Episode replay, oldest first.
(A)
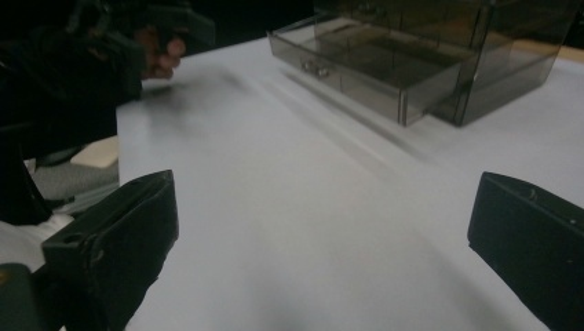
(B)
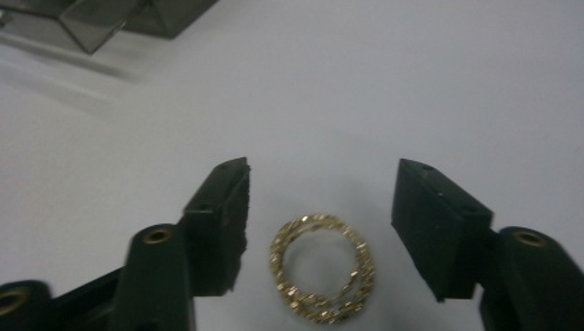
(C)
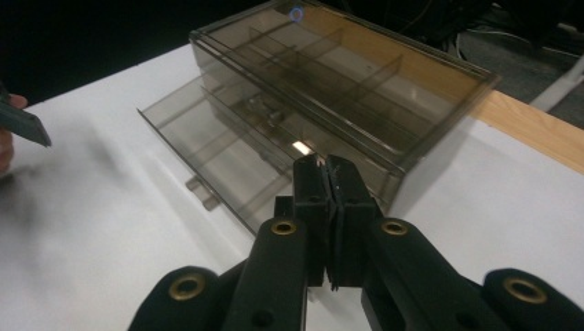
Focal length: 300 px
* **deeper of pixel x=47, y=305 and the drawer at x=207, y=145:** drawer at x=207, y=145
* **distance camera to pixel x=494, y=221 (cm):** 26.2
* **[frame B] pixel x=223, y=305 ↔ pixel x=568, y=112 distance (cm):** 22.5
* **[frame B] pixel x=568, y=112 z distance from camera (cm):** 18.0
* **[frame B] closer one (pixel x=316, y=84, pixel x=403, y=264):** pixel x=403, y=264
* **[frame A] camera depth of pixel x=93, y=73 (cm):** 36.6
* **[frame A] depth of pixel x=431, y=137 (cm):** 27.0
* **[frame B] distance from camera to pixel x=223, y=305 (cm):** 13.9
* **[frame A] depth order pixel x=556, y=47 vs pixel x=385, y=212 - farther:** pixel x=556, y=47
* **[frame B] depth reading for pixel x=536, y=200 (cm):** 15.0
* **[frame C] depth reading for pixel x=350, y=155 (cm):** 19.5
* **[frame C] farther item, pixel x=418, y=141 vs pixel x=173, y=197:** pixel x=173, y=197
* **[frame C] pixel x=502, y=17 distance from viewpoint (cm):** 174.5
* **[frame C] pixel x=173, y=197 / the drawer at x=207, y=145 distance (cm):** 7.0
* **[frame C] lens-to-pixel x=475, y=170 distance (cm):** 29.6
